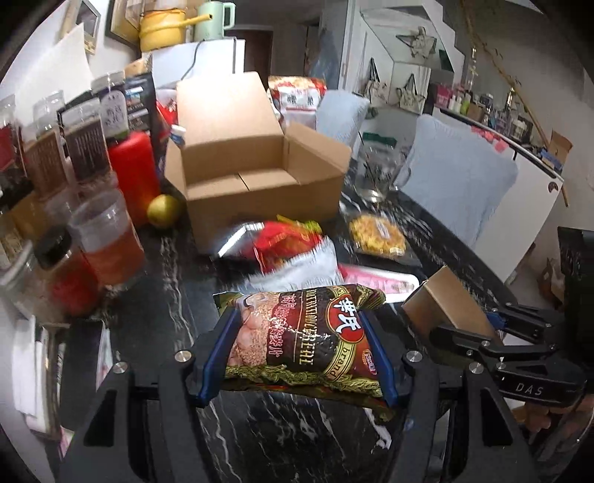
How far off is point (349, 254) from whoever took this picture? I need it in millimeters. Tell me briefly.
Point (349, 254) is at a depth of 324 millimeters.
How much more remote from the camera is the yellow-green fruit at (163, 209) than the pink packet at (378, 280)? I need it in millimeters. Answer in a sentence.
The distance from the camera to the yellow-green fruit at (163, 209) exceeds that to the pink packet at (378, 280) by 66 millimeters.
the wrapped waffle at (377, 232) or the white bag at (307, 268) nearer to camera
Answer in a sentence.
Comparing the wrapped waffle at (377, 232) with the white bag at (307, 268), the nearer to the camera is the white bag.
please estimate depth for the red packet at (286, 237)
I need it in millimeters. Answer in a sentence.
The red packet at (286, 237) appears at a camera distance of 246 millimeters.
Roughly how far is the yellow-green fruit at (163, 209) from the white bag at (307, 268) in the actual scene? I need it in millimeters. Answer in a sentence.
In the real scene, the yellow-green fruit at (163, 209) and the white bag at (307, 268) are separated by 248 millimeters, point to point.
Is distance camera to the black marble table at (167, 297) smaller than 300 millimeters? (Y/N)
Y
